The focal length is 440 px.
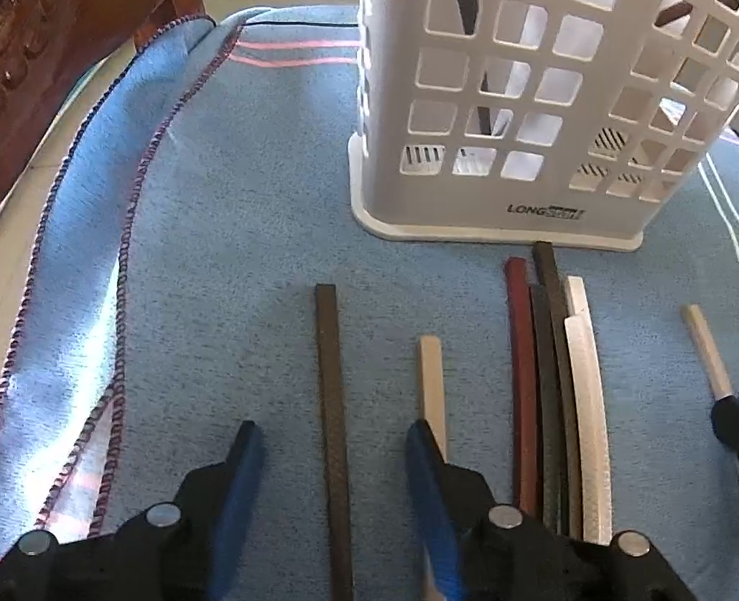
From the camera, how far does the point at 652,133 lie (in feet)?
0.403

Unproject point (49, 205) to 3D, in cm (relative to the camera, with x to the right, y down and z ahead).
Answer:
(-12.2, -3.9, 13.6)

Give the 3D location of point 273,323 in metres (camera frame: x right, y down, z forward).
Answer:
(-0.032, 0.008, 0.143)

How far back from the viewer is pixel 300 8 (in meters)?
0.235

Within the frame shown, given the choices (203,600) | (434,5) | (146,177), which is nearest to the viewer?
(203,600)

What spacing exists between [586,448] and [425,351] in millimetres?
65

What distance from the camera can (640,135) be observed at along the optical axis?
0.409ft

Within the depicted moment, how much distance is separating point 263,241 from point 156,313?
4.7cm

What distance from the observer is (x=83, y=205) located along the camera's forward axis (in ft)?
0.480

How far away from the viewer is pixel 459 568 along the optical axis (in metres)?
0.065

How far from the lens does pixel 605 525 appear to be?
117mm

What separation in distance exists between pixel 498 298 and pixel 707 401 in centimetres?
10.8

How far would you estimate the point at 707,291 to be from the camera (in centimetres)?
17.3

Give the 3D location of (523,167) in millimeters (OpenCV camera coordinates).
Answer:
(54, -47, 144)

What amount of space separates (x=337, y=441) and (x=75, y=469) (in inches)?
3.23

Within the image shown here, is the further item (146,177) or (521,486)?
(146,177)

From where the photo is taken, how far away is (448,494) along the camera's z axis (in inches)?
3.39

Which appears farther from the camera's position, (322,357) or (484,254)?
(484,254)

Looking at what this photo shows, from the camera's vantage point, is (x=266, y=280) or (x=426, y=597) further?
(x=266, y=280)

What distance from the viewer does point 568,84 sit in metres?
0.111

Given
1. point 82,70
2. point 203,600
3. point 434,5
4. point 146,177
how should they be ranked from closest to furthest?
point 203,600
point 434,5
point 82,70
point 146,177

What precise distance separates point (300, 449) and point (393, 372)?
39 millimetres

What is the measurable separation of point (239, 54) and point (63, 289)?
0.509ft
